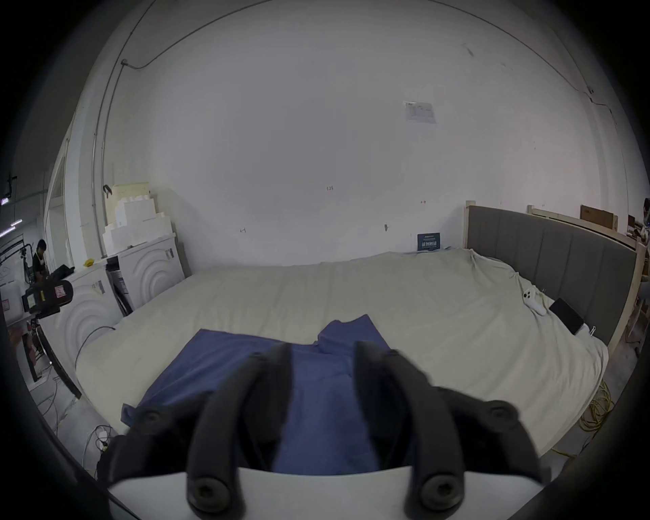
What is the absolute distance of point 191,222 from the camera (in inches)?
51.28

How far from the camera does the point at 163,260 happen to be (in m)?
1.083

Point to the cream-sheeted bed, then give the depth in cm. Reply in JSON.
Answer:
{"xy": [387, 299], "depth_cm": 69.0}

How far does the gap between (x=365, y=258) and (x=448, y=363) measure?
0.851m

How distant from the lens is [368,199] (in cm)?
117.2

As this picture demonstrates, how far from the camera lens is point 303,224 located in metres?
1.248

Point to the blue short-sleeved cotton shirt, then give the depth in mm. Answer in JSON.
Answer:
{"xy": [214, 362], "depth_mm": 435}

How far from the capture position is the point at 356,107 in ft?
3.239

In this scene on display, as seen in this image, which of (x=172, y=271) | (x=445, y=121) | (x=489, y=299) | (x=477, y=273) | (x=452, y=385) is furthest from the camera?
(x=172, y=271)

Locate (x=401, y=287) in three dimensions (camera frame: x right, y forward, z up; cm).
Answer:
(31.6, 76.1, -11.2)

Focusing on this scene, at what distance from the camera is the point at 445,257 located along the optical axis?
97.5cm

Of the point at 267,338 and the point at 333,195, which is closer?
the point at 267,338

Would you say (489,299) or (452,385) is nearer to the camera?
(452,385)

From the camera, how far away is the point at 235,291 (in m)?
0.891

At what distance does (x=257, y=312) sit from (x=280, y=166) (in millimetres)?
930

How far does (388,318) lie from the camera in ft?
1.902

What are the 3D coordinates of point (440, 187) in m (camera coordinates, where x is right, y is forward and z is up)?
(0.784, 1.097, 0.498)

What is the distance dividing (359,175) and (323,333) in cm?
98.3

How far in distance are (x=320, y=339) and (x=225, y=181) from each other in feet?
4.118
